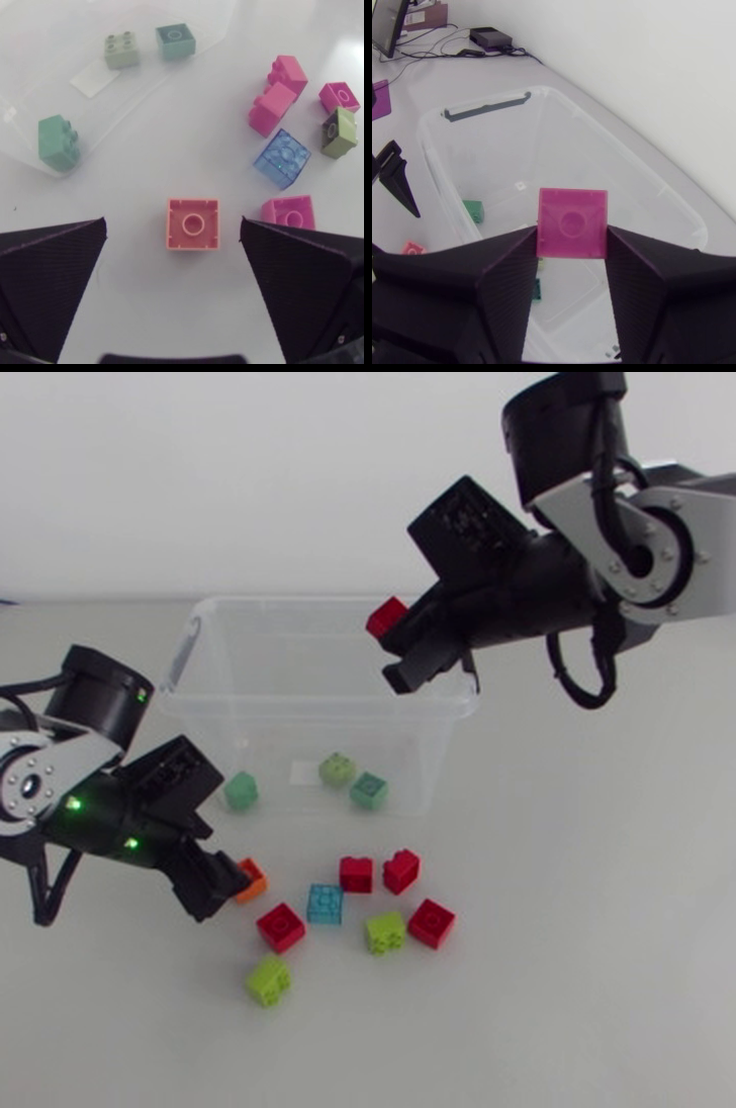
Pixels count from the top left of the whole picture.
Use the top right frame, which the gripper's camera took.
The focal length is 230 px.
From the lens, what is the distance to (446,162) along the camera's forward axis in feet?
0.916

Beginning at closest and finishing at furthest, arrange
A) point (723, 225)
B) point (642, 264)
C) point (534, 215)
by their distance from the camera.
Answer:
1. point (642, 264)
2. point (534, 215)
3. point (723, 225)

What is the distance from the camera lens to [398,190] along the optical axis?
0.242 m

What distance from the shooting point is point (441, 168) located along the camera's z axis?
0.179 metres

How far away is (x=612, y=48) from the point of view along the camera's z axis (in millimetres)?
551

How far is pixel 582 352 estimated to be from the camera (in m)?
0.242

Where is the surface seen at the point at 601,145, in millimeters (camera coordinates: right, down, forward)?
(55, -43, 263)

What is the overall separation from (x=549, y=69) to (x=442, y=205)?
0.644 m

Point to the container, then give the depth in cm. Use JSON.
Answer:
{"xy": [493, 101], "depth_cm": 27.7}

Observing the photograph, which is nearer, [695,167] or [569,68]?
[695,167]

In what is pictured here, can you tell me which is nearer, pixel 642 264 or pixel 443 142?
pixel 642 264

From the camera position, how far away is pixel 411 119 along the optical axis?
467mm

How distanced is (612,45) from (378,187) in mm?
661

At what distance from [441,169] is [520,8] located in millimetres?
928

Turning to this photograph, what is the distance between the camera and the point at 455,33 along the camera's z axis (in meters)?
0.949

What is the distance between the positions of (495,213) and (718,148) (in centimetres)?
49.8

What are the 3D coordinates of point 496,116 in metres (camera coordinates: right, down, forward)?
(-0.077, -0.085, 0.289)

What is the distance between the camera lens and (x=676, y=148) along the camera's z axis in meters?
0.528
